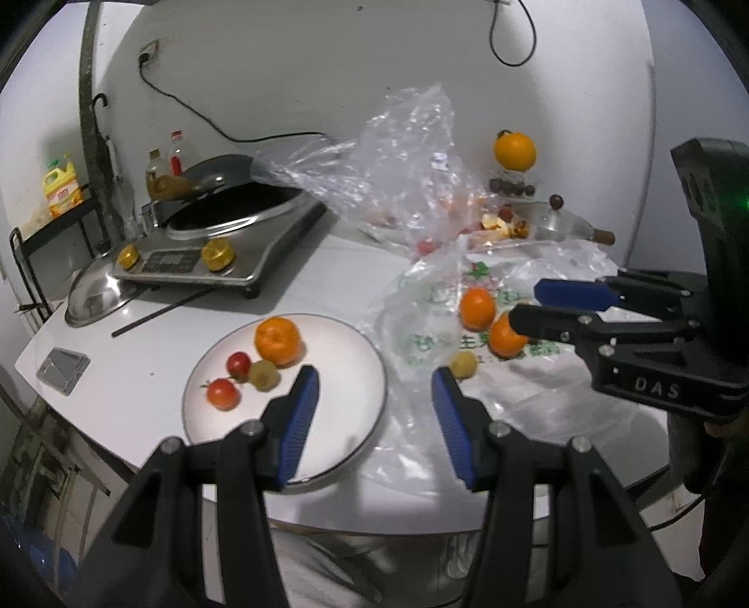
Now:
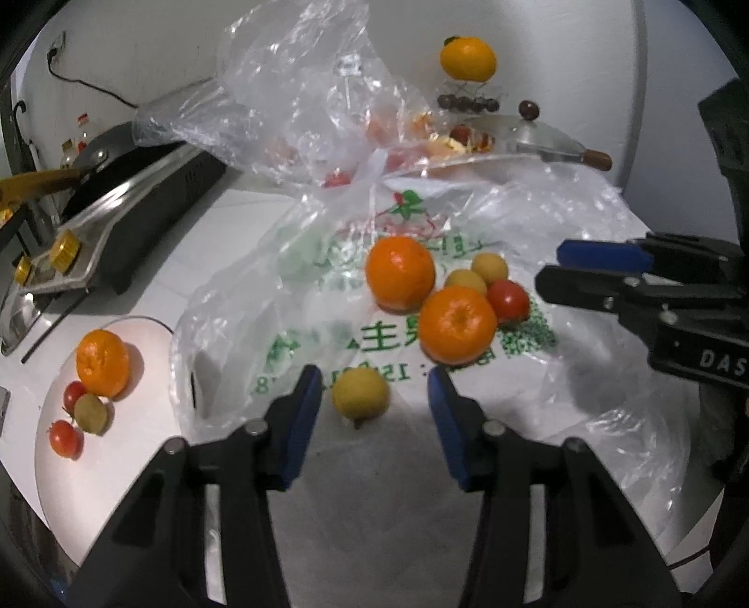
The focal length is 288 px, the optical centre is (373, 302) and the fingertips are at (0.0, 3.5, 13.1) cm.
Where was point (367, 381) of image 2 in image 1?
[468, 357]
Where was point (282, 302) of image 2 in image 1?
[409, 320]
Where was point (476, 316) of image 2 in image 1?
[516, 335]
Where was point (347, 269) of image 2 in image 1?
[443, 305]
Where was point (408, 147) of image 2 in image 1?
[476, 231]
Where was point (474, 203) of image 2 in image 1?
[517, 271]
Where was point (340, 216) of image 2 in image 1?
[440, 274]
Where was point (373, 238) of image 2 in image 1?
[459, 289]
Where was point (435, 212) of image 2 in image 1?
[494, 275]
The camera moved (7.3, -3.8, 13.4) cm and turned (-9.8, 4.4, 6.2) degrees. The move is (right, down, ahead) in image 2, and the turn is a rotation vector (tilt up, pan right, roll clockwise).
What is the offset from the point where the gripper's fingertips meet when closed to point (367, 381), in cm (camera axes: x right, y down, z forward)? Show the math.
Match in image 1: (468, 357)
Lens distortion: small
Corrected for the turn = (468, 357) rotated by (9.8, -4.4, -6.2) degrees = (445, 298)
Shift in y = 298 − 381 = -83 px
Pixels from centre = 298 − 302 = -4 px
Depth = (focal length × move down − pixels from centre × move ahead) ÷ shift = (288 × (-3.8) − (-4) × 13.4) ÷ (-83) = (-1094.4 − (-53.6)) ÷ (-83) = -1040.8 ÷ (-83) = 12.5 cm
Right of the camera = (x − centre x) × depth ÷ focal length = (367 − 373) × 12.5 ÷ 288 = -0.3 cm
Down from the camera = (y − centre y) × depth ÷ focal length = (381 − 302) × 12.5 ÷ 288 = 3.4 cm
Offset = (right, down, depth) − fingertips = (-0.3, 3.4, 12.5) − (0.0, 3.5, 13.1) = (-0.3, -0.1, -0.6) cm
If I closed now, would that point be between the fingertips? yes
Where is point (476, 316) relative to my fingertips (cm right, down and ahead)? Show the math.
Match in image 1: (516, 335)
Lens distortion: too large to triangulate
Depth ≈ 13.3 cm
Right of the camera ≈ 5.0 cm
Down from the camera ≈ 0.7 cm
Offset = (right, down, depth) − fingertips = (5.0, 0.7, 13.3) − (0.0, 3.5, 13.1) = (5.0, -2.8, 0.2) cm
If I closed now, would that point be between the fingertips? no
